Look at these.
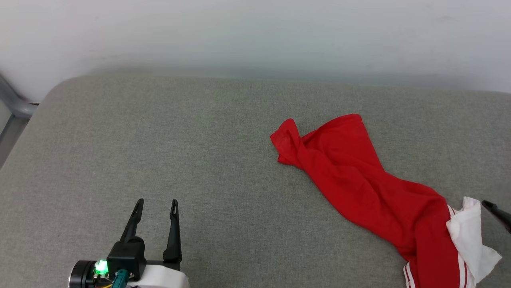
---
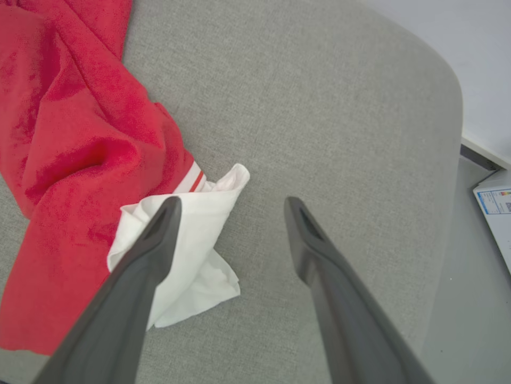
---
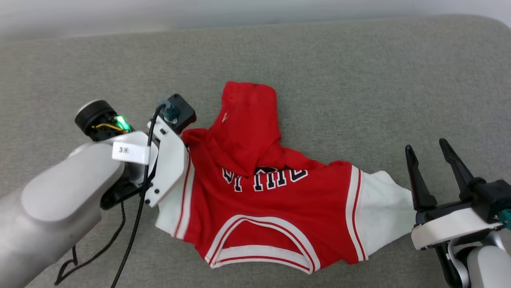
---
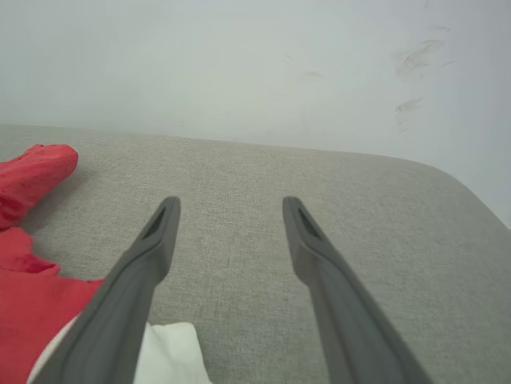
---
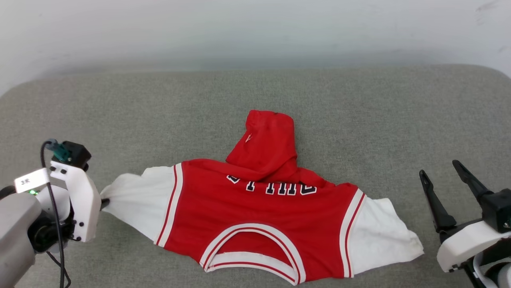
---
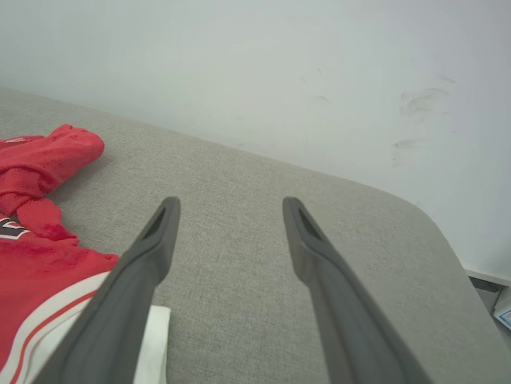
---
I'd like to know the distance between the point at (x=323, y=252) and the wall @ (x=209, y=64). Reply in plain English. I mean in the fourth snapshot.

My estimate is 0.520 metres.

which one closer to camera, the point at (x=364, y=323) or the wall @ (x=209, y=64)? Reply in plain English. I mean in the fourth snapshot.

Pretty sure it's the point at (x=364, y=323).

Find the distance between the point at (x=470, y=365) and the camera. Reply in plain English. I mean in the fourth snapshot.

Depth: 0.179 metres.

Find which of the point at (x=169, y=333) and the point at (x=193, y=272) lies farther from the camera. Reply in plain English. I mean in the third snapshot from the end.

The farther one is the point at (x=193, y=272).

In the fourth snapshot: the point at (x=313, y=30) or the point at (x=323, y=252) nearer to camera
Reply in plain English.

Looks like the point at (x=323, y=252).

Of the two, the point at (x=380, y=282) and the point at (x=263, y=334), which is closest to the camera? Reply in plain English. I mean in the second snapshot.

The point at (x=263, y=334) sits closer.

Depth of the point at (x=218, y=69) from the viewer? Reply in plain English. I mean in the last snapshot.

0.548 metres, roughly.

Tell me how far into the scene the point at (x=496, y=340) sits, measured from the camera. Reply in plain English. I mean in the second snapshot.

Maybe 0.801 metres.

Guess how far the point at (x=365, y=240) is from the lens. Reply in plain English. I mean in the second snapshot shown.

Maybe 0.271 metres.

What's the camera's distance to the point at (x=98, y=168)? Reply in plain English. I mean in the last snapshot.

0.304 metres, roughly.

